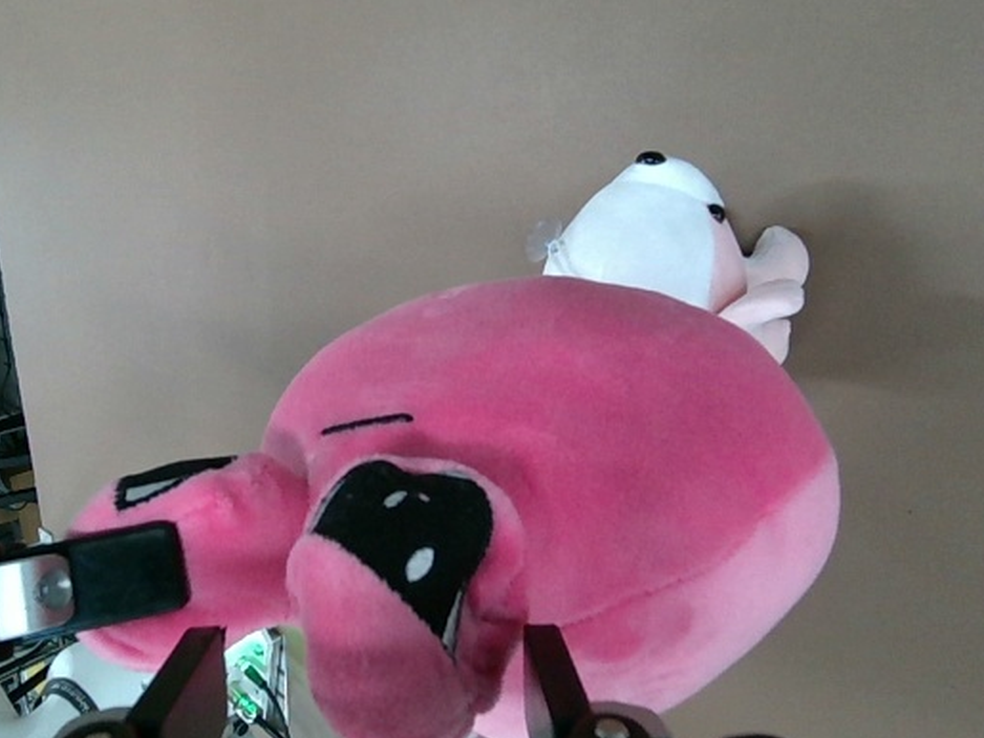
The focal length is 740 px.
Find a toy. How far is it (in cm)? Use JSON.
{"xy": [583, 457], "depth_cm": 18.5}
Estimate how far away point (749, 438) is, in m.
0.198
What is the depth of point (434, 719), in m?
0.141
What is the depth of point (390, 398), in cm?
19.4
